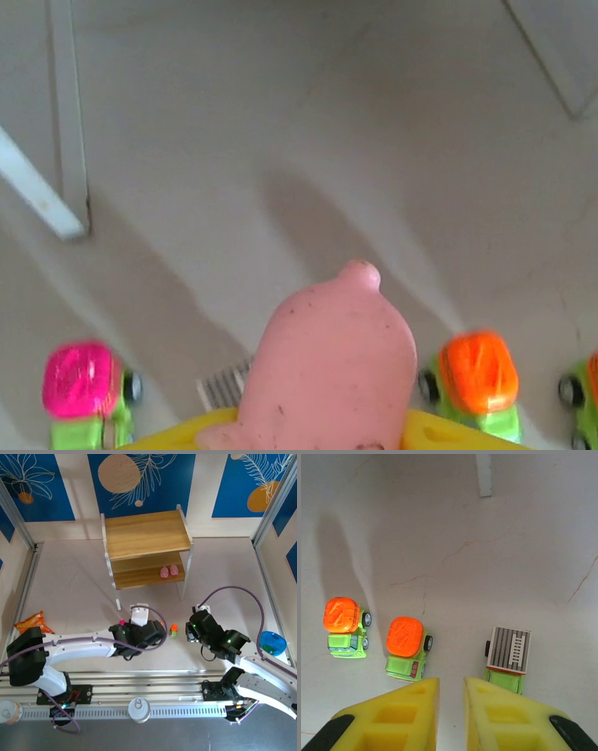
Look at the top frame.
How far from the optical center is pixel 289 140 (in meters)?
0.275

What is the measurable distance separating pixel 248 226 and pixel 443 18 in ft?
0.618

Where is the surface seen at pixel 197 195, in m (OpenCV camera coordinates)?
(-0.052, -0.015, 0.259)

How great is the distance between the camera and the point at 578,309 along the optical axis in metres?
0.232

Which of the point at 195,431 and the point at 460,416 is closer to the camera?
the point at 195,431

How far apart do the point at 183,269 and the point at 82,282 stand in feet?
0.158

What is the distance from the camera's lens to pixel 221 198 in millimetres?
259

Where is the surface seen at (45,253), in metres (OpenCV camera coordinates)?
(-0.124, 0.014, 0.244)

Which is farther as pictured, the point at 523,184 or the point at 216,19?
the point at 216,19

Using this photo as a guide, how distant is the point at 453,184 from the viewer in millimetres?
263

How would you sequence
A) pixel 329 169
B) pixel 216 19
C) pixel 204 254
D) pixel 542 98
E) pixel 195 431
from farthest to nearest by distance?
pixel 216 19 → pixel 542 98 → pixel 329 169 → pixel 204 254 → pixel 195 431

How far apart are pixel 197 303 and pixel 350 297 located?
161 millimetres

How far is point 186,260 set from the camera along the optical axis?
9.56 inches

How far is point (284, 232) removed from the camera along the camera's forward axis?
250 mm

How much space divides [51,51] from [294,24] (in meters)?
0.148

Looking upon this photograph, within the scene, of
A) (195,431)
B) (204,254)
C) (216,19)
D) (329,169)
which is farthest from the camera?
(216,19)

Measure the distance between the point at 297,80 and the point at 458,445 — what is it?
25.2 centimetres

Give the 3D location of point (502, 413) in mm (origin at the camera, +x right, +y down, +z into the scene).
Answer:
(77, 71, 182)

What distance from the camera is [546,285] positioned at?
237mm

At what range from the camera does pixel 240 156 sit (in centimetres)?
27.0

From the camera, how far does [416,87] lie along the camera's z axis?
29.3 centimetres

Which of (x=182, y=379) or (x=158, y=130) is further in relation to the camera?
(x=158, y=130)

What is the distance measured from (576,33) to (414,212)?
0.174 meters
